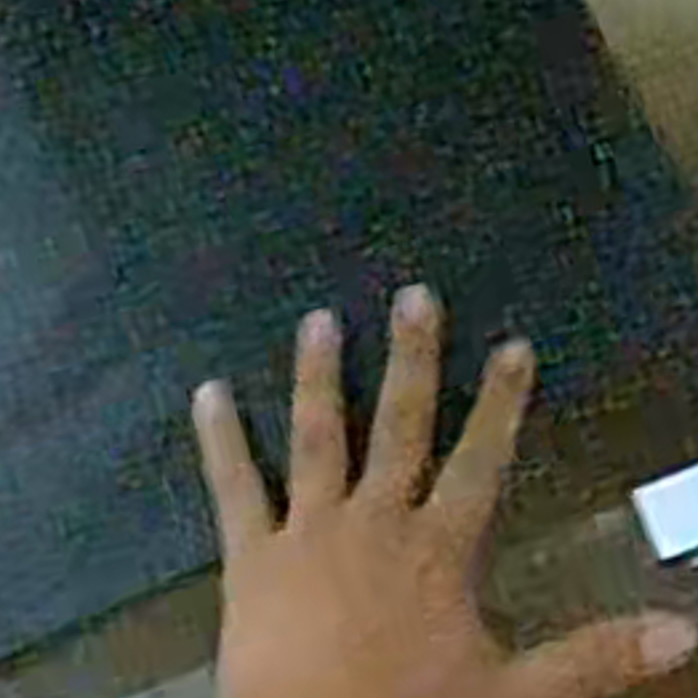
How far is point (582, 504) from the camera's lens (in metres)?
0.607

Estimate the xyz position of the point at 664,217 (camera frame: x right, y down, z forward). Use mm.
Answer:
(122, -51, 637)

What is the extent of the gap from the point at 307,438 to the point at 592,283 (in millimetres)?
123

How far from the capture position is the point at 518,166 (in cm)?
63.7

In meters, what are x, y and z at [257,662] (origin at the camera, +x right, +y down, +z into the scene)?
(-0.030, 0.101, 0.550)

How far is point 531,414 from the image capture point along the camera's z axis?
24.17 inches

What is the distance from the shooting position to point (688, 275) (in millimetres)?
634

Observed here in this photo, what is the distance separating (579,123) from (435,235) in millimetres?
72

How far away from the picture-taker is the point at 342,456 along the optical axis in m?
0.606

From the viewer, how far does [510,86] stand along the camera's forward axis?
0.652 metres

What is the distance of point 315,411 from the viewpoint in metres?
0.614

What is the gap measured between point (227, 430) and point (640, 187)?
0.602 ft

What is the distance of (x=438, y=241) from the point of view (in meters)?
0.633

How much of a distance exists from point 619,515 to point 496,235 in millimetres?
114

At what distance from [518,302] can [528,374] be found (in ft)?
0.090

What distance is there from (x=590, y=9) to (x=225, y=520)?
24.3 cm

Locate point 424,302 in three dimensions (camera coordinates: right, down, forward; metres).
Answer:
(0.029, -0.018, 0.625)

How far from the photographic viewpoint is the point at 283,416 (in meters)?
0.613
